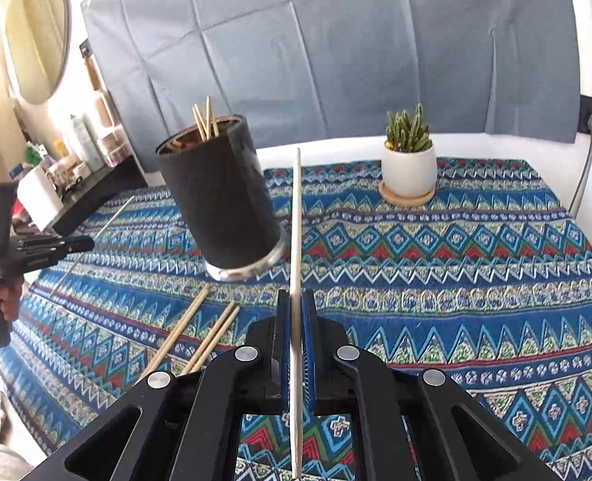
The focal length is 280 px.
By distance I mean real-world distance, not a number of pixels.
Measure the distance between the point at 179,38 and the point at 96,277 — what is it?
0.522 meters

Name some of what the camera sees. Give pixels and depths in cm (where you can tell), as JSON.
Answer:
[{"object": "pale wooden chopstick", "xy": [297, 217]}, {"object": "patterned tablecloth", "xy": [472, 290], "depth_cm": 23.2}]

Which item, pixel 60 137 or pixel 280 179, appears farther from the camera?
pixel 60 137

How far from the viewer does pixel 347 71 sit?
450 mm

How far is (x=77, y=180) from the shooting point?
69.4 centimetres

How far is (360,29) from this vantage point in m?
0.388

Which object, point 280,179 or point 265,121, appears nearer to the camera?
point 280,179

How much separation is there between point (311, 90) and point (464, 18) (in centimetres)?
33.9

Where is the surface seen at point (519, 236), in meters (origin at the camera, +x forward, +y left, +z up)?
(0.261, -0.269, 0.002)

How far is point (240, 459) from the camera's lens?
0.535 ft

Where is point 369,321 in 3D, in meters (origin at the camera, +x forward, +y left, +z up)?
(0.243, -0.067, -0.074)

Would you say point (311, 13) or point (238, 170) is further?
point (311, 13)

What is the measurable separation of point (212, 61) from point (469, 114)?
0.537 m

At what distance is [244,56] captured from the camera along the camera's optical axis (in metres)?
0.472

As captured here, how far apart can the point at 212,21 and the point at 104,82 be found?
1.331ft

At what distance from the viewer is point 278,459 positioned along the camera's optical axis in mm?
162

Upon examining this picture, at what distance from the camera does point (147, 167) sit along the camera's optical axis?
2.469 ft

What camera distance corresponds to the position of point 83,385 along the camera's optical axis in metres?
0.231
